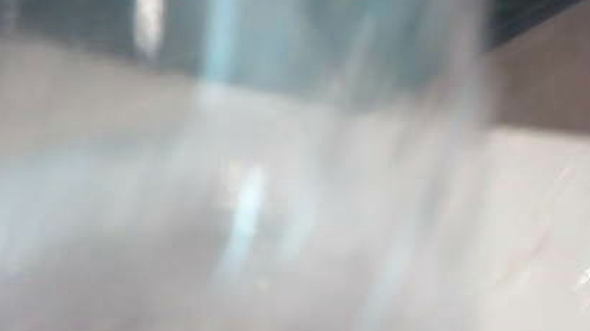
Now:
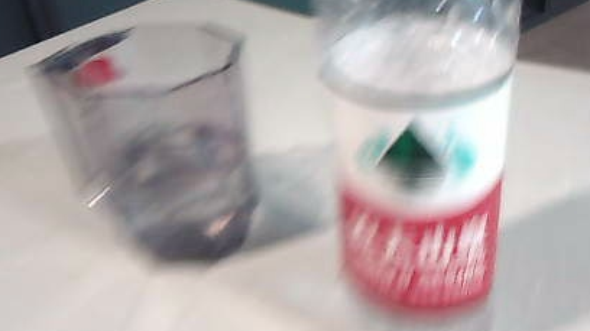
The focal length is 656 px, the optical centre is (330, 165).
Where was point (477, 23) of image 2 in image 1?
moved
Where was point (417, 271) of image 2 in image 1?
out of view
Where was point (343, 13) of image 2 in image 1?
moved
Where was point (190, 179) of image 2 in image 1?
out of view
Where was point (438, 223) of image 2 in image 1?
out of view
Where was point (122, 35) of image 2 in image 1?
out of view
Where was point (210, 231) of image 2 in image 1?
out of view
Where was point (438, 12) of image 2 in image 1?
moved
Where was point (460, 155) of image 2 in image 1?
out of view
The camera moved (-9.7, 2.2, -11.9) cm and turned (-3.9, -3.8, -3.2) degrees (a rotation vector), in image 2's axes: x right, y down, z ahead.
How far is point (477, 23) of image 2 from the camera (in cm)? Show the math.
Match in image 1: it moved, so can't triangulate
Estimated depth ≈ 18.4 cm
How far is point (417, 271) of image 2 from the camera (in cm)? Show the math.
Match in image 1: out of view, so can't triangulate
Estimated depth ≈ 22.7 cm
